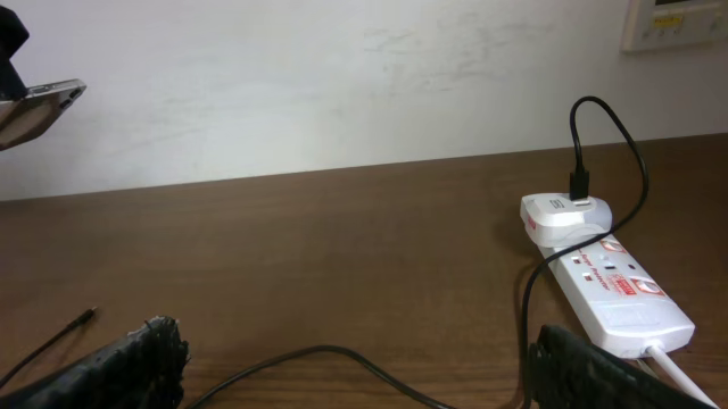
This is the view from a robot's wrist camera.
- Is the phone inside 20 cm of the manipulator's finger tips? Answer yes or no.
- no
